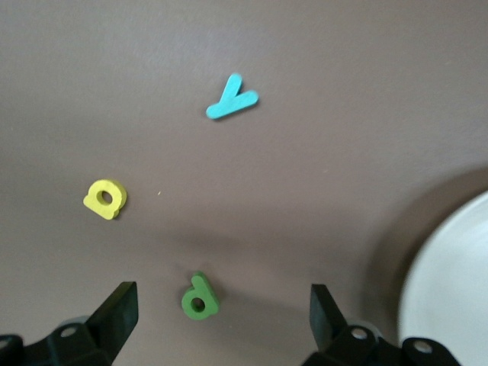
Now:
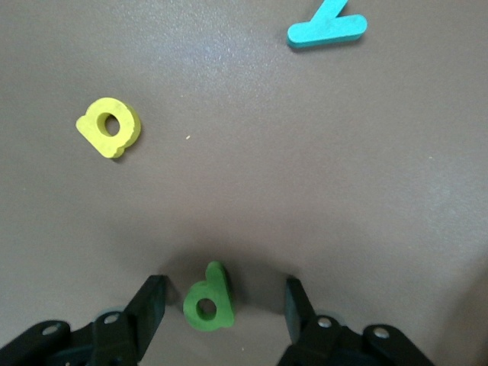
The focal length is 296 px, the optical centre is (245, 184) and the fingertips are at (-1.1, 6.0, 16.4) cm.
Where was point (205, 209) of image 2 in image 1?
[182, 238]
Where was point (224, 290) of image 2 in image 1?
[207, 291]
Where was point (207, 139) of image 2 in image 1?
[172, 192]
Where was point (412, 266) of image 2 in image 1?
[339, 240]
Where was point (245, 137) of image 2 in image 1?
[197, 184]
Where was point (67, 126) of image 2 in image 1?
[78, 204]
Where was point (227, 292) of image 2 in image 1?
[210, 292]
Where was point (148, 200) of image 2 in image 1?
[142, 240]
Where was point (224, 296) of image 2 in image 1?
[208, 295]
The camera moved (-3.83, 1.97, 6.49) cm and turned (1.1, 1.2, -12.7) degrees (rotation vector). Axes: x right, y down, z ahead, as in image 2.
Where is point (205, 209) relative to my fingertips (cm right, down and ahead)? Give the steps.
Match in image 1: (182, 238)
Lens distortion: small
Corrected for the turn = (182, 238) rotated by (-1.1, -1.2, 12.7) degrees = (164, 228)
Parallax in x = 164 − 205 = -41 px
Pixels from centre = 164 − 245 = -81 px
Depth = (focal length × move right − pixels from centre × move ahead) ÷ parallax = (296 × (-3.83) − (-81) × 6.49) ÷ (-41) = (-1133.68 − (-525.69)) ÷ (-41) = -607.99 ÷ (-41) = 14.8 cm
Right of the camera = (x − centre x) × depth ÷ focal length = (205 − 245) × 14.8 ÷ 296 = -2.0 cm
Down from the camera = (y − centre y) × depth ÷ focal length = (209 − 184) × 14.8 ÷ 296 = 1.2 cm
Offset = (right, down, depth) − fingertips = (-2.0, 1.2, 14.8) − (-1.1, 6.0, 16.4) = (-0.9, -4.8, -1.6) cm
If I closed now, would that point be between the fingertips? no
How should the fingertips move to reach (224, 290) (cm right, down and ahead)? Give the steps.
Match in image 1: (207, 291)
Lens distortion: small
Corrected for the turn = (207, 291) rotated by (-1.1, -1.2, 12.7) degrees = (177, 286)
Parallax in x = 177 − 224 = -47 px
Pixels from centre = 177 − 245 = -68 px
Depth = (focal length × move right − pixels from centre × move ahead) ÷ parallax = (296 × (-3.83) − (-68) × 6.49) ÷ (-47) = (-1133.68 − (-441.32)) ÷ (-47) = -692.36 ÷ (-47) = 14.7 cm
Right of the camera = (x − centre x) × depth ÷ focal length = (224 − 245) × 14.7 ÷ 296 = -1.0 cm
Down from the camera = (y − centre y) × depth ÷ focal length = (290 − 184) × 14.7 ÷ 296 = 5.3 cm
Offset = (right, down, depth) − fingertips = (-1.0, 5.3, 14.7) − (-1.1, 6.0, 16.4) = (0.1, -0.7, -1.7) cm
If I closed now, would that point be between the fingertips? yes
